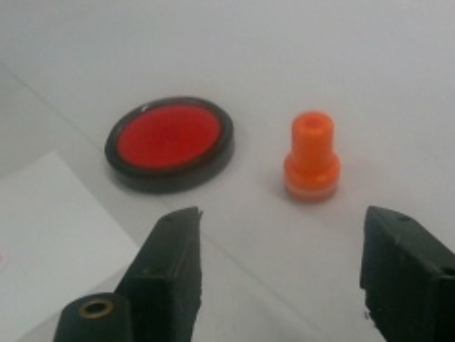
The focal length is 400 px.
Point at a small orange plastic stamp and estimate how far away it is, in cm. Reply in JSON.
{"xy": [310, 155], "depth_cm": 17.1}
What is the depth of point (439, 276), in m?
0.07
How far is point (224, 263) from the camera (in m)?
0.17
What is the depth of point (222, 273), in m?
0.17
